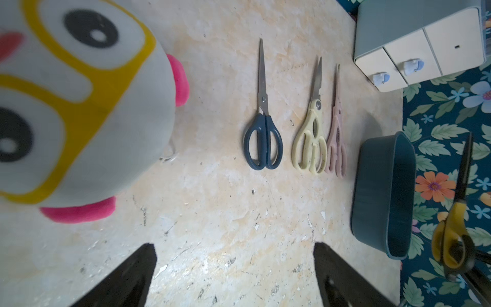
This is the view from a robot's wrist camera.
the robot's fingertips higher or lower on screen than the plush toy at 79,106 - Lower.
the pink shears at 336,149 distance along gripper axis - 23.9 centimetres.
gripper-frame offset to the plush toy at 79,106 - 6.9 centimetres left, then 7.2 centimetres up, then 1.4 centimetres forward.
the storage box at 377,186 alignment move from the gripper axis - 27.9 centimetres right, then 11.8 centimetres down.
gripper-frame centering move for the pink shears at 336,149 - 19.2 centimetres right, then 5.3 centimetres down.
